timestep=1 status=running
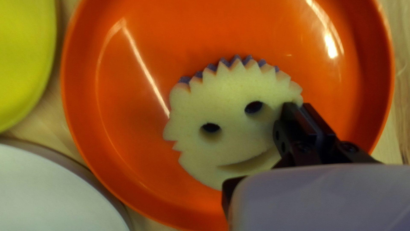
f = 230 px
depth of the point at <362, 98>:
0.19m
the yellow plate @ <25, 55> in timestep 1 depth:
0.18m
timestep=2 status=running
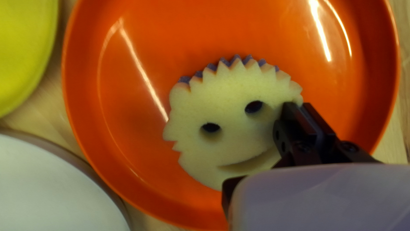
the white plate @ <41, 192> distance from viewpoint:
0.24m
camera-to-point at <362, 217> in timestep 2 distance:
0.06m
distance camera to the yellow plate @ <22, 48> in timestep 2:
0.18m
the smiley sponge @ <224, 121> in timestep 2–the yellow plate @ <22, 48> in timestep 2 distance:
0.17m
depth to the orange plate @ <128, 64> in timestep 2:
0.18m
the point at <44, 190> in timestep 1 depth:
0.25m
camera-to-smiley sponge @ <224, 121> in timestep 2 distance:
0.16m
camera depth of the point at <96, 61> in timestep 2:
0.18m
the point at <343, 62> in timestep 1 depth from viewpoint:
0.18m
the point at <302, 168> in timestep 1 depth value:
0.08m
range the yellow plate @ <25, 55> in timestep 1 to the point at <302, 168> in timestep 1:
0.22m
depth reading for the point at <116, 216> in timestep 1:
0.26m
